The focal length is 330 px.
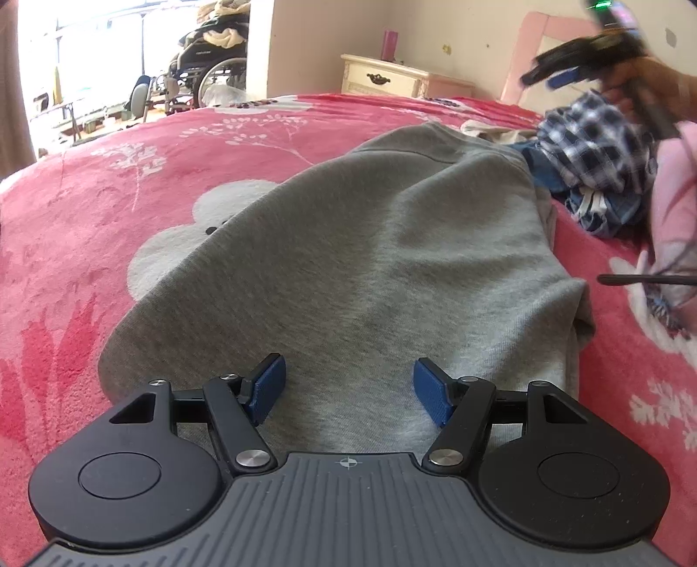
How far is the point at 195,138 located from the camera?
41.1cm

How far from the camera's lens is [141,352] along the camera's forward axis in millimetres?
122

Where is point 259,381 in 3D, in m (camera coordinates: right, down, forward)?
(-0.032, 0.033, 0.110)

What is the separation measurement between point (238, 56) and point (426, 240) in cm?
188.0

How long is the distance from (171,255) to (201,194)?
100mm

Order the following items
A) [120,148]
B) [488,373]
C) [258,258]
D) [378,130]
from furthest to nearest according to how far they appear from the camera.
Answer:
[378,130], [120,148], [258,258], [488,373]

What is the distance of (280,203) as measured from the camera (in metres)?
0.200

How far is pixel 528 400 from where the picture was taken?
82 mm

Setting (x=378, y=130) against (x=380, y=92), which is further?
(x=380, y=92)

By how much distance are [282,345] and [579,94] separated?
4.586ft

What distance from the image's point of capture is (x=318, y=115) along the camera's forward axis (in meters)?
0.543

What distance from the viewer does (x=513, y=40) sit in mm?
1027

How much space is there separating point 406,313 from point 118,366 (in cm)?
15.6

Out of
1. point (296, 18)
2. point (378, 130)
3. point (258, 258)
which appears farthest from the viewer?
point (296, 18)

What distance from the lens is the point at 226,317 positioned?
15.4 centimetres

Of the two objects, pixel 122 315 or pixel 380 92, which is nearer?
pixel 122 315

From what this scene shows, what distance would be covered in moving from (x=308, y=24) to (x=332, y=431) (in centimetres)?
172.7

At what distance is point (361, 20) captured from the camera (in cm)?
131.0

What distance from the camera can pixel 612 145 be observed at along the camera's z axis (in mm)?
367

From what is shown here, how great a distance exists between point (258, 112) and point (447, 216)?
17.64 inches

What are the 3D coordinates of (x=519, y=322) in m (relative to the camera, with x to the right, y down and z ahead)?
(0.096, 0.019, 0.168)

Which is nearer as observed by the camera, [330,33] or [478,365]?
[478,365]

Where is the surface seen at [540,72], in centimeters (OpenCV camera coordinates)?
(22.9, -25.9, 28.0)
